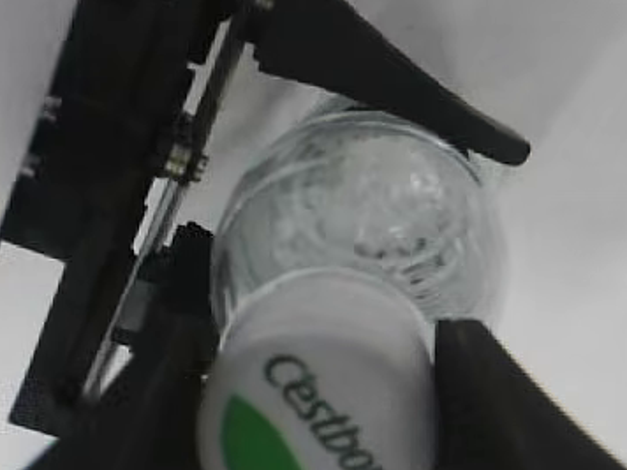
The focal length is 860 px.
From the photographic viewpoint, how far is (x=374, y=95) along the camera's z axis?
18.6cm

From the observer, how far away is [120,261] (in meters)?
0.198

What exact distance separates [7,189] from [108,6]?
2.61 inches

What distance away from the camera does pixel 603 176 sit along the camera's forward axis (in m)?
0.265

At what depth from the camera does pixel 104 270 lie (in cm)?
19.6

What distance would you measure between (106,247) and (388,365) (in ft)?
0.321

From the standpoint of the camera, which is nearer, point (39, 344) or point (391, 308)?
point (391, 308)

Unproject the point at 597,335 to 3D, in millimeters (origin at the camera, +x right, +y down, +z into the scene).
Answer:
(91, 32, 278)

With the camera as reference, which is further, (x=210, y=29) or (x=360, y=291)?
(x=210, y=29)

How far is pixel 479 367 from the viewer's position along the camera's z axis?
0.331 feet

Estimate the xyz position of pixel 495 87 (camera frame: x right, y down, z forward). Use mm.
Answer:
(56, -46, 264)

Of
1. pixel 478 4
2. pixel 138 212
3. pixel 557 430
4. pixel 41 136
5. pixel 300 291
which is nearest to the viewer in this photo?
pixel 557 430

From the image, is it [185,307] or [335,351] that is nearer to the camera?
[335,351]

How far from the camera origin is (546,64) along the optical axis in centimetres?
26.0

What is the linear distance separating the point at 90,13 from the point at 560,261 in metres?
0.169

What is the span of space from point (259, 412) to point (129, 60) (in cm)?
9.1

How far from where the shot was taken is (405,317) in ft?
0.376

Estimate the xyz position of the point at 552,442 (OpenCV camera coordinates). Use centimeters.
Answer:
(2.4, 2.1, 8.6)

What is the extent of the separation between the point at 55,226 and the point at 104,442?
100mm

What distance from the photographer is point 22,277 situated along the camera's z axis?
30.6 cm

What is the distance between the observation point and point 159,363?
103mm

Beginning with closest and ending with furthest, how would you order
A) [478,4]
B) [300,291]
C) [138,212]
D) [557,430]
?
1. [557,430]
2. [300,291]
3. [138,212]
4. [478,4]

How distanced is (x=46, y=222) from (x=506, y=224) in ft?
0.490
